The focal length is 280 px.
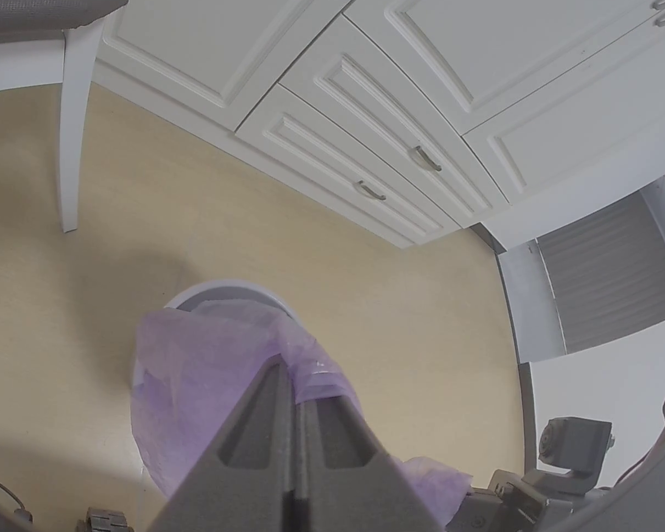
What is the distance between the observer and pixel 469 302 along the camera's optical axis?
1556mm

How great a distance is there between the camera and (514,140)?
60.5cm

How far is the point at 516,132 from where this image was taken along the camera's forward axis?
0.583 metres

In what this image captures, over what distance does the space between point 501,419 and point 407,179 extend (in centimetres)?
157.4

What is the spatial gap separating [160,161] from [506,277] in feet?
8.961

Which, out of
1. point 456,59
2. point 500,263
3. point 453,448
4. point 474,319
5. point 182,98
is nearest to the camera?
point 456,59

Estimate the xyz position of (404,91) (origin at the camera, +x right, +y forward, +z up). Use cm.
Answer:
(15.4, 49.3, 33.7)

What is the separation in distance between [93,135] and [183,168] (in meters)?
0.214

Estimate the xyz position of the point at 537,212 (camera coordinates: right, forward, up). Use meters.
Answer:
(1.518, 1.851, 0.328)

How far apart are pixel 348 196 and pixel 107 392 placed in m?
0.736

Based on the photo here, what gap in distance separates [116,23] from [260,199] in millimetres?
523

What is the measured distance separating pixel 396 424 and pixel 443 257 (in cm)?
90.1

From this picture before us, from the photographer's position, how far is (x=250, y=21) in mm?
354

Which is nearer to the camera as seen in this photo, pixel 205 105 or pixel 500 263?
pixel 205 105

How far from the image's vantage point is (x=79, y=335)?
0.351 meters

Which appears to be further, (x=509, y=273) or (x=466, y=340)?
(x=509, y=273)

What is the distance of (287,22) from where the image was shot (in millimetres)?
363

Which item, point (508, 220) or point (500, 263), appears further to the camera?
point (500, 263)

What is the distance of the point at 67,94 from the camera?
14.6 cm

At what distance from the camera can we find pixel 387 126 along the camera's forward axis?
57.8 cm

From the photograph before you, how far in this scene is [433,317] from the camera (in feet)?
3.895

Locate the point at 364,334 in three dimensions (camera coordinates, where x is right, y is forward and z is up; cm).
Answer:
(9.6, 84.4, -20.2)

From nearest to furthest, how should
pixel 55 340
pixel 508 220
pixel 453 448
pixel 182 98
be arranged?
pixel 55 340 → pixel 182 98 → pixel 453 448 → pixel 508 220
